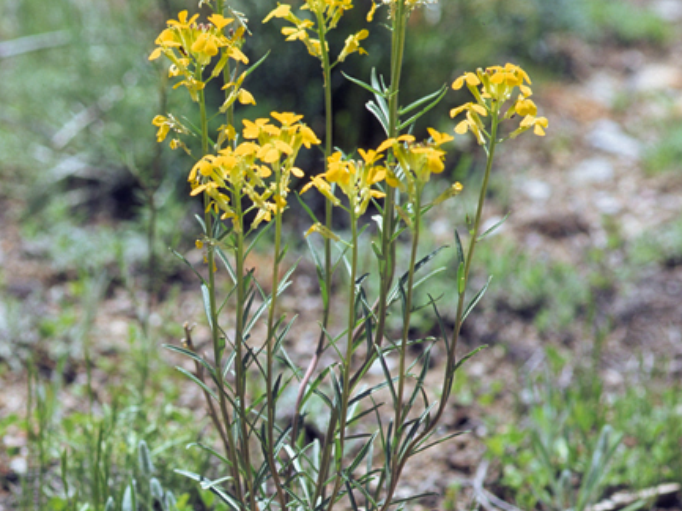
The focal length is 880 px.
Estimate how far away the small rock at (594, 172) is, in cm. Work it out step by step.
Edges: (570, 174), (613, 170)
True span ≈ 19.4 cm
Span in the image = √((613 − 570)² + (174 − 170)²) = 43 px
Depth = focal length × true span / span in the image = 880 × 19.4 / 43 = 397.0 cm
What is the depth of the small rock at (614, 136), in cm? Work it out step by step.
Edges: (589, 131), (640, 152)
True span ≈ 26.0 cm
Span in the image = √((640 − 589)² + (152 − 131)²) = 55 px
Depth = focal length × true span / span in the image = 880 × 26.0 / 55 = 416.0 cm
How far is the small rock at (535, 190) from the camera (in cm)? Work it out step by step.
Edges: (517, 187), (550, 187)
True span ≈ 14.3 cm
Span in the image = 550 − 517 = 33 px
Depth = focal length × true span / span in the image = 880 × 14.3 / 33 = 381.3 cm
